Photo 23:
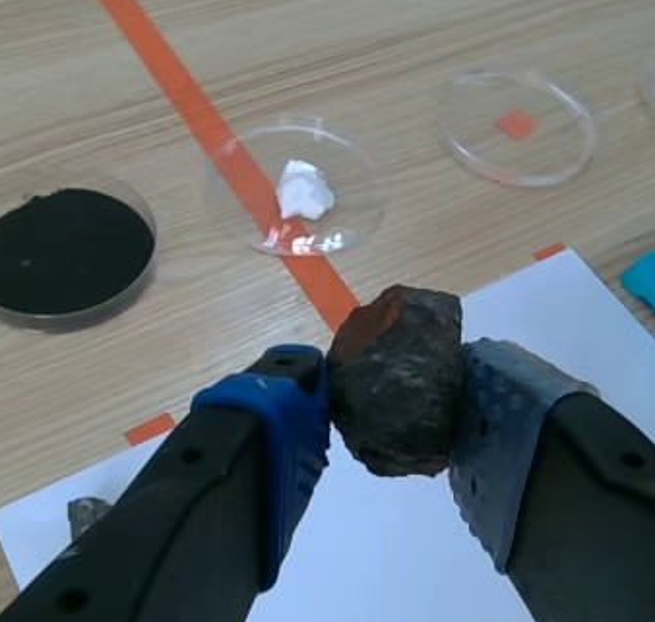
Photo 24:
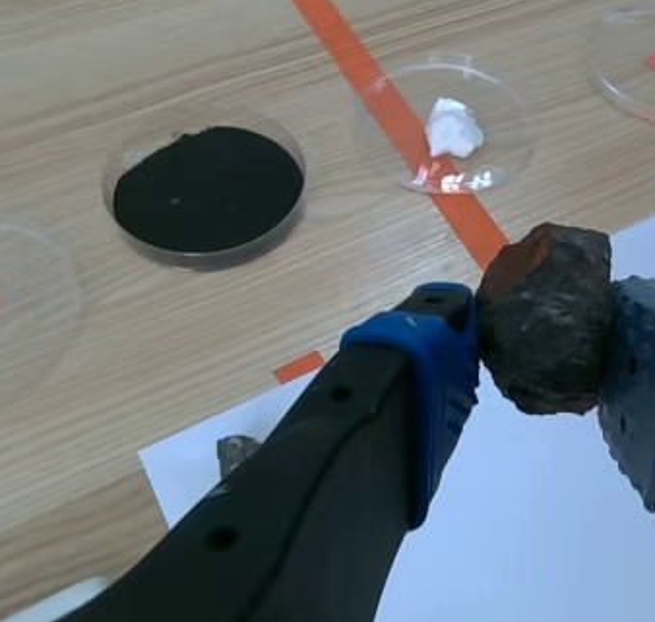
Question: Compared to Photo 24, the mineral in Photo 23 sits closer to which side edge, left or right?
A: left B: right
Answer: A

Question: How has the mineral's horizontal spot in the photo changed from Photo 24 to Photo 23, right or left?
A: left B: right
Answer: A

